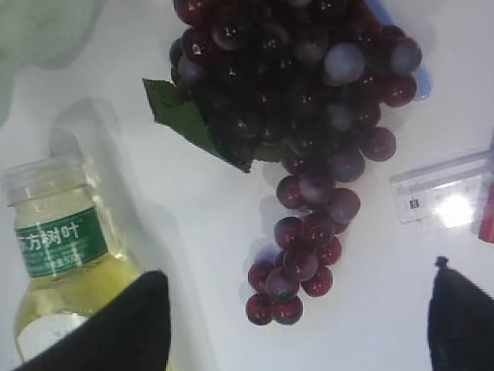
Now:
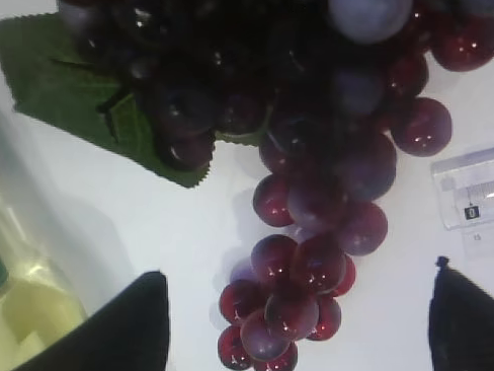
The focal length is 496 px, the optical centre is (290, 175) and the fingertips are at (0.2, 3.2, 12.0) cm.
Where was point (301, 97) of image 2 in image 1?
[308, 122]
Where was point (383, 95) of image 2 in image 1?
[354, 120]
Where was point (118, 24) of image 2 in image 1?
[220, 75]
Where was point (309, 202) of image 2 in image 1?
[312, 183]
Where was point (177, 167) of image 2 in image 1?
[236, 159]
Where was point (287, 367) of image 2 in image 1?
[296, 315]
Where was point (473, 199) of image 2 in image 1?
[414, 194]
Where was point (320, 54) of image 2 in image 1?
[319, 97]
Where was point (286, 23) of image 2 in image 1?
[300, 81]
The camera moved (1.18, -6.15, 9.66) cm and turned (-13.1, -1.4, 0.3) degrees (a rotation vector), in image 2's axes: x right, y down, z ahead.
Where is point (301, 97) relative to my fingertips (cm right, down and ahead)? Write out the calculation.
Match in image 1: (308, 122)
Lens distortion: small
Without the rotation = (308, 122) rotated by (13.1, 1.4, -0.3) degrees = (321, 2)
Parallax in y = 2 - 97 = -95 px
Pixels from centre = 2 - 175 = -173 px
Depth = (focal length × move down - pixels from centre × move ahead) / parallax = (496 × (-6.15) - (-173) × 9.66) / (-95) = (-3050.4 - (-1671.18)) / (-95) = -1379.22 / (-95) = 14.5 cm
Right of the camera = (x - centre x) × depth / focal length = (301 - 290) × 14.5 / 496 = 0.3 cm
Down from the camera = (y - centre y) × depth / focal length = (97 - 175) × 14.5 / 496 = -2.3 cm
From the fingertips = (right, down, depth) - fingertips = (0.3, -2.3, 14.5) - (0.2, 3.2, 12.0) = (0.1, -5.5, 2.5) cm
Between the fingers? no
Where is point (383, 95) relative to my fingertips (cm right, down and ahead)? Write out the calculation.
Match in image 1: (354, 120)
Lens distortion: small
Without the rotation = (354, 120) rotated by (13.1, 1.4, -0.3) degrees = (370, -1)
Parallax in y = -1 - 95 = -96 px
Pixels from centre = -1 - 175 = -176 px
Depth = (focal length × move down - pixels from centre × move ahead) / parallax = (496 × (-6.15) - (-176) × 9.66) / (-96) = (-3050.4 - (-1700.16)) / (-96) = -1350.24 / (-96) = 14.1 cm
Right of the camera = (x - centre x) × depth / focal length = (383 - 290) × 14.1 / 496 = 2.6 cm
Down from the camera = (y - centre y) × depth / focal length = (95 - 175) × 14.1 / 496 = -2.3 cm
From the fingertips = (right, down, depth) - fingertips = (2.6, -2.3, 14.1) - (0.2, 3.2, 12.0) = (2.4, -5.5, 2.1) cm
Between the fingers? no
